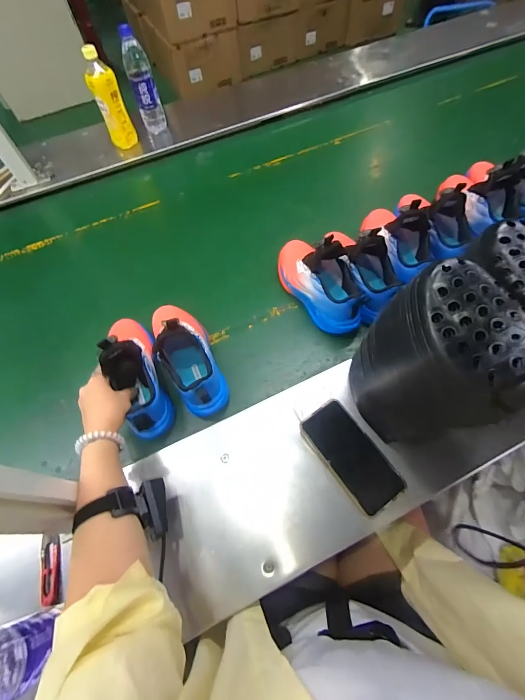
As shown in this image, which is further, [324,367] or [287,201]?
[287,201]

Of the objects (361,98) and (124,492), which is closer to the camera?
(124,492)

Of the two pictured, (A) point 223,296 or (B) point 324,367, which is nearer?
(B) point 324,367

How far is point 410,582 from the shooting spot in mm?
486

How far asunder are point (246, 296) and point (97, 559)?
88.0cm

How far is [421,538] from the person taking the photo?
539mm

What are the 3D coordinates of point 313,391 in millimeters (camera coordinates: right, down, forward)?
(85, 68, 539)

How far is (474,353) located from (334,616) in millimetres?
403

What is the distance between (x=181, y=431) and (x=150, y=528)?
170 millimetres

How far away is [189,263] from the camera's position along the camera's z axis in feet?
3.420

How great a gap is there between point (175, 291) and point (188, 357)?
518 mm

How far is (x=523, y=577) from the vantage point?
0.737 meters

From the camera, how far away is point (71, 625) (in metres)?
0.274

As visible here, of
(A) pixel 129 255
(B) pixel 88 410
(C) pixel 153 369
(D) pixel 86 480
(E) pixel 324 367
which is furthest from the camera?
(A) pixel 129 255

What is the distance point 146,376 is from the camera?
51.1 cm

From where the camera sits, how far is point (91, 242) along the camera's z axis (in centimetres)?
85.9

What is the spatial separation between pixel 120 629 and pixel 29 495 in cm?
16.0

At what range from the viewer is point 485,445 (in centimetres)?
48.8

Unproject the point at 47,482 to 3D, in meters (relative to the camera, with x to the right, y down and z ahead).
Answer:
(-0.239, 0.147, 0.361)

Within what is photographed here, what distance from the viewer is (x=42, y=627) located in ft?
1.054

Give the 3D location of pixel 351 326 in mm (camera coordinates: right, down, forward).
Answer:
(164, -43, 594)

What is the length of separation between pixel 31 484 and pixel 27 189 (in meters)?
0.898

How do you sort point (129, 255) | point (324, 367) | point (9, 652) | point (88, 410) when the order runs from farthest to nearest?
point (129, 255)
point (324, 367)
point (88, 410)
point (9, 652)
